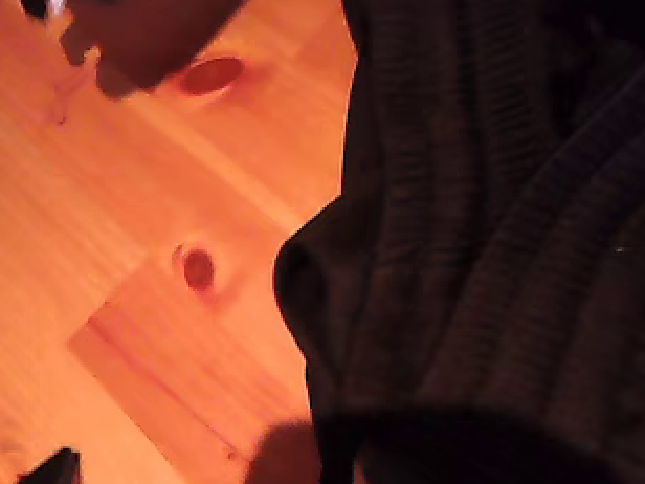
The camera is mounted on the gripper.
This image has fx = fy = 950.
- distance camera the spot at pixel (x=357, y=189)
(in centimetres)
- 33.9 centimetres
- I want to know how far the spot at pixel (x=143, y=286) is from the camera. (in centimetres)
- 36.2 centimetres
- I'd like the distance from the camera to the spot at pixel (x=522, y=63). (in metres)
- 0.325 metres
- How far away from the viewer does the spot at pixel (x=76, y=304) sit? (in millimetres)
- 366 millimetres
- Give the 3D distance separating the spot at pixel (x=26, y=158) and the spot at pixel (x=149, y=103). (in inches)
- 2.4 inches
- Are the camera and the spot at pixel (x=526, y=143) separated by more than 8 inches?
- yep
